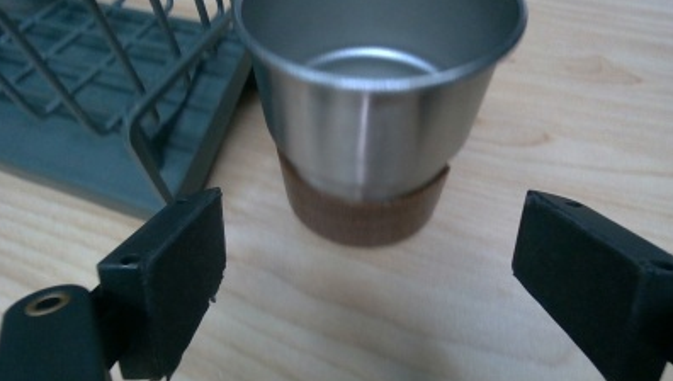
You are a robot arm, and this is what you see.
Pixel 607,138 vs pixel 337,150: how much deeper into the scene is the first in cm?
Depth difference is 7.9 cm.
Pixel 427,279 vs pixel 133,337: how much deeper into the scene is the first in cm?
Depth difference is 7.9 cm.
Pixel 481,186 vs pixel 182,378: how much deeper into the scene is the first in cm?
Depth difference is 4.3 cm.
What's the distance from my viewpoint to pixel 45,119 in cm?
16.4 cm from the camera.
